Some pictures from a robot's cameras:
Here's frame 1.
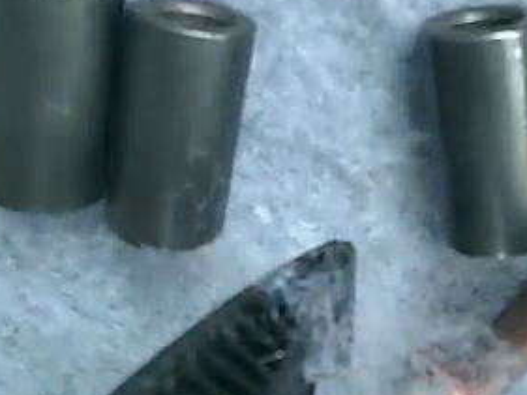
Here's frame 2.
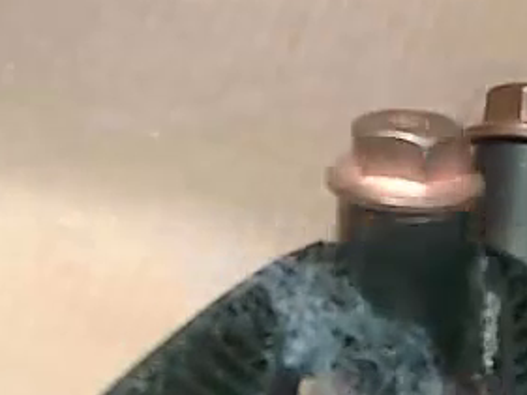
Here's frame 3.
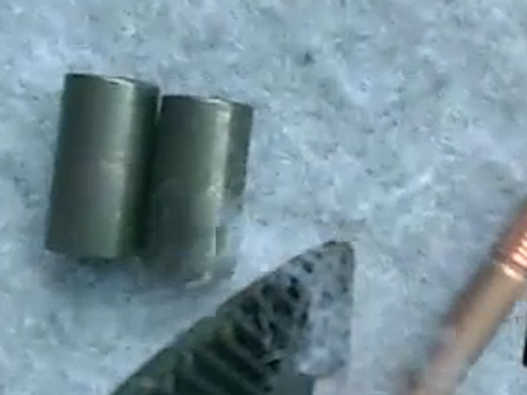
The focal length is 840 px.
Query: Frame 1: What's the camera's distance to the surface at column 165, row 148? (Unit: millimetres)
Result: 122 mm
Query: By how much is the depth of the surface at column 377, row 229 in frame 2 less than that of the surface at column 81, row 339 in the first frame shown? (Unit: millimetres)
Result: 57 mm
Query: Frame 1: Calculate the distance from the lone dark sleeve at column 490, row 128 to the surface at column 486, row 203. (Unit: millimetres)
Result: 12 mm
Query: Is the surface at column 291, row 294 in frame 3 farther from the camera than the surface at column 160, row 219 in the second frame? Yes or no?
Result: No
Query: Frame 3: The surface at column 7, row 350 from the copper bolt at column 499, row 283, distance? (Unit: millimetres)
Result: 100 mm
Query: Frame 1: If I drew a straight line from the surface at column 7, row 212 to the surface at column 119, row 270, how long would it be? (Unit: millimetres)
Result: 20 mm
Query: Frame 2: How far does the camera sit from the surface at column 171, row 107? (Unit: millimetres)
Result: 152 mm
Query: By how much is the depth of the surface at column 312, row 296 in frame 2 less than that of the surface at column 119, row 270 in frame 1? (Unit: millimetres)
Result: 44 mm
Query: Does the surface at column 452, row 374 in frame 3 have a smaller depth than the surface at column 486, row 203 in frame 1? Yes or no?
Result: No
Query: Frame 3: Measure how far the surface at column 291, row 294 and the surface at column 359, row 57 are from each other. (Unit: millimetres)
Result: 74 mm
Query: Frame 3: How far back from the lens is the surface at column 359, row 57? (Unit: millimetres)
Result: 174 mm
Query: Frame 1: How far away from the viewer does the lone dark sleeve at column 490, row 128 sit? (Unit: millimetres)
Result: 114 mm
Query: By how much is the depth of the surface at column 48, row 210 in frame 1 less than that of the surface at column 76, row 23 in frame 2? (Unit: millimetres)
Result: 26 mm
